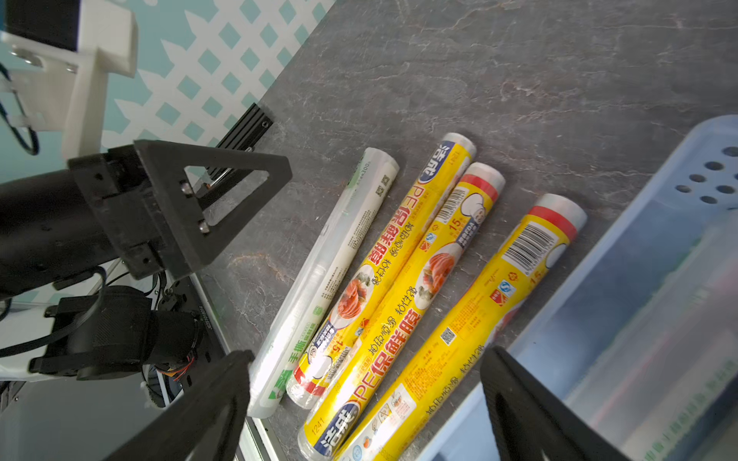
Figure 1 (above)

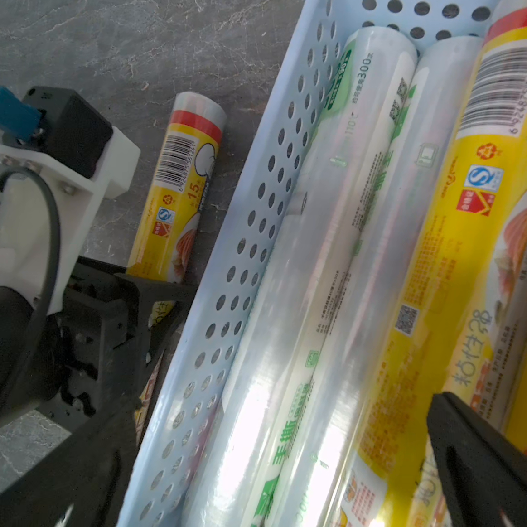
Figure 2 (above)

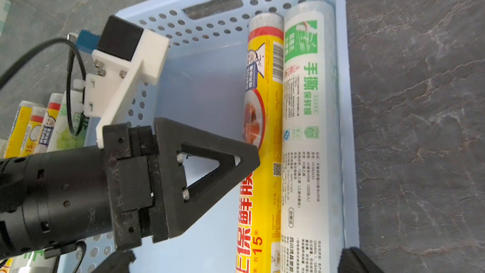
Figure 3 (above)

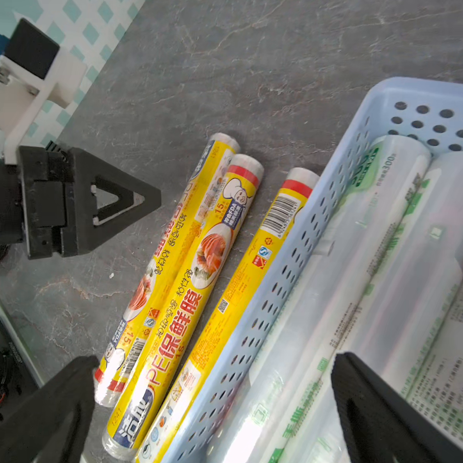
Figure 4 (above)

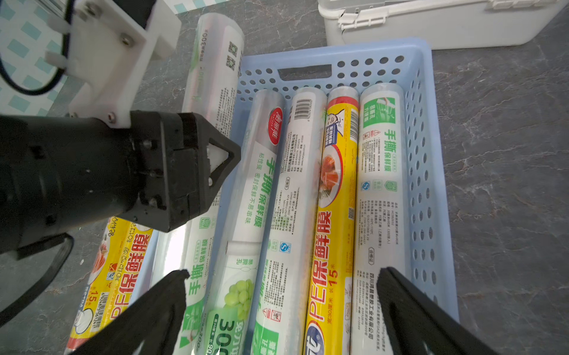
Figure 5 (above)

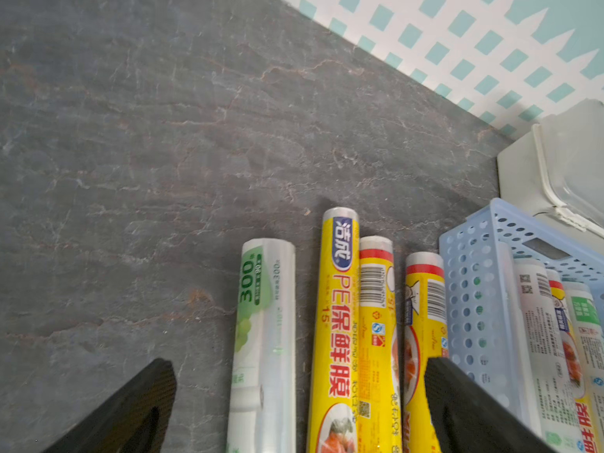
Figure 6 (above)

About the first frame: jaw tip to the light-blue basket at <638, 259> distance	26 centimeters
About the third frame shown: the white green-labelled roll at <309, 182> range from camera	19 centimeters
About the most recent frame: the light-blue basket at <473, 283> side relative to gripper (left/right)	right
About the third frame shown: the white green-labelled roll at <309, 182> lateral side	right
